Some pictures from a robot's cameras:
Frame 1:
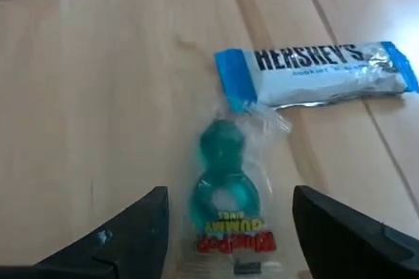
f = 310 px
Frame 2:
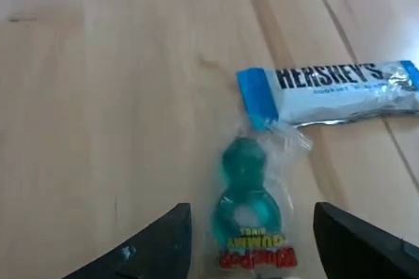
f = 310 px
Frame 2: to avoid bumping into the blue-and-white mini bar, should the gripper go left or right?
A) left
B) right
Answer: A
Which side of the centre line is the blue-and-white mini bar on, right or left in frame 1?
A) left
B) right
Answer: B
